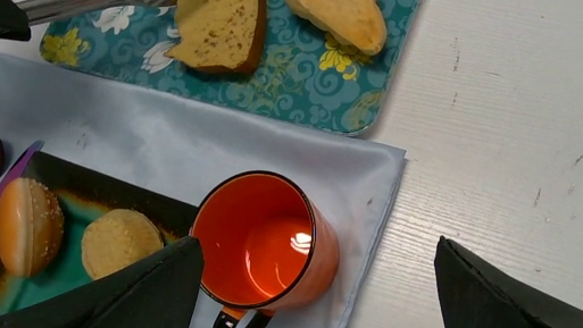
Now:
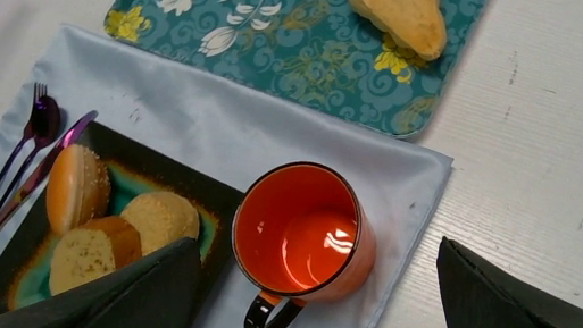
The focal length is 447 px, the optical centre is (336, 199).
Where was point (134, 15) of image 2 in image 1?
[71, 38]
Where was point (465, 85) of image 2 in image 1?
[410, 76]
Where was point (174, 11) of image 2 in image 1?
[112, 30]
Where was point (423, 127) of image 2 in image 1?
[373, 122]
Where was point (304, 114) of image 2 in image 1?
[253, 121]
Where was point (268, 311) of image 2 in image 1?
[233, 326]
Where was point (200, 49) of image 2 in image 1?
[143, 66]
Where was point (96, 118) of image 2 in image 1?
[42, 148]
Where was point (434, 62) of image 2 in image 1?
[378, 57]
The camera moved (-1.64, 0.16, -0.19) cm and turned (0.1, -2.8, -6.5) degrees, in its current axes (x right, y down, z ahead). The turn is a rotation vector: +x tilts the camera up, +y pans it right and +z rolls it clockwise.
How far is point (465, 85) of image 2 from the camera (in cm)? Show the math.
In image 1: (410, 76)
Lens distortion: small
Corrected for the turn = (410, 76) rotated by (-0.1, 2.8, 6.5) degrees = (446, 86)
Parallax in x = 446 − 465 = -19 px
Pixels from centre = 446 − 336 = 110 px
Depth = (focal length × move right − pixels from centre × move ahead) ÷ parallax = (447 × (-1.64) − 110 × (-0.19)) ÷ (-19) = (-733.08 − (-20.9)) ÷ (-19) = -712.18 ÷ (-19) = 37.5 cm
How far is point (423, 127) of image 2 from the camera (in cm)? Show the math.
In image 1: (373, 122)
Lens distortion: small
Corrected for the turn = (373, 122) rotated by (-0.1, 2.8, 6.5) degrees = (404, 128)
Parallax in x = 404 − 423 = -19 px
Pixels from centre = 404 − 336 = 68 px
Depth = (focal length × move right − pixels from centre × move ahead) ÷ parallax = (447 × (-1.64) − 68 × (-0.19)) ÷ (-19) = (-733.08 − (-12.92)) ÷ (-19) = -720.16 ÷ (-19) = 37.9 cm
